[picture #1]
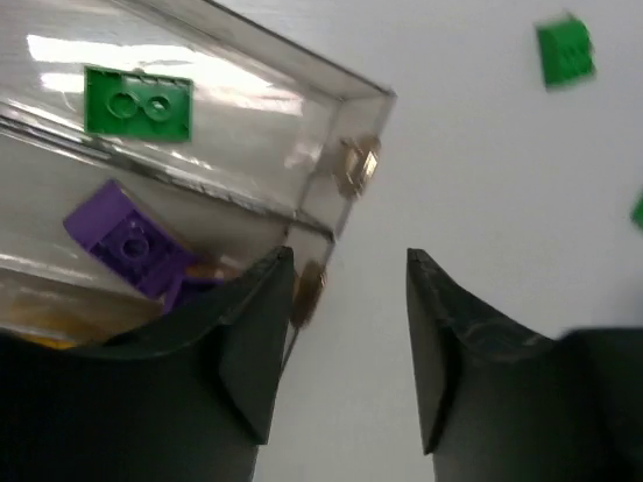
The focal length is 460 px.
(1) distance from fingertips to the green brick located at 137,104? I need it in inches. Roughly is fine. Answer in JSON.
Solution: {"answer_in": 6}
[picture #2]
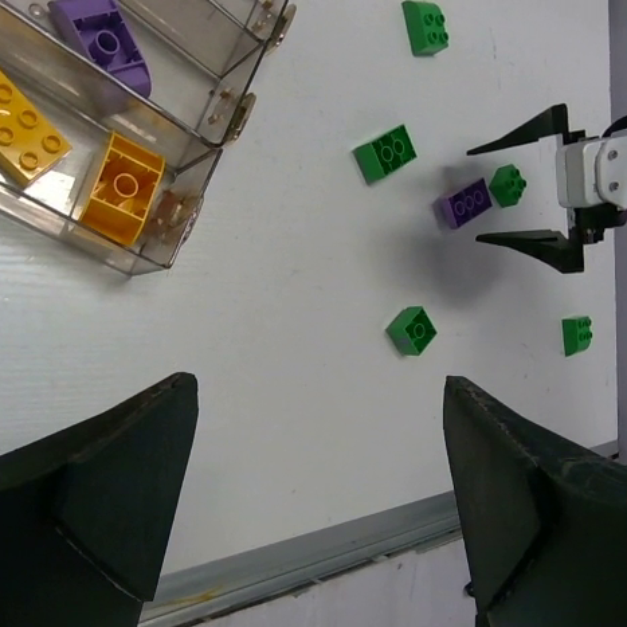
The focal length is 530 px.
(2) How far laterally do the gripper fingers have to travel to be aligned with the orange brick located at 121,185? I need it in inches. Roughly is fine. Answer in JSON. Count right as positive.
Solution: {"right_in": -5}
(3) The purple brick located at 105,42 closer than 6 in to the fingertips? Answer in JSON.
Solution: {"answer": false}
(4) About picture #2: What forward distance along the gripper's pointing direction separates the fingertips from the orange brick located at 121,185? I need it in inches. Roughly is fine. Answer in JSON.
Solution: {"answer_in": 7}
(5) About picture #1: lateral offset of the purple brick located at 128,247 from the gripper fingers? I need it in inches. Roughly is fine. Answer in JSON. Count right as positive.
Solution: {"right_in": -5}
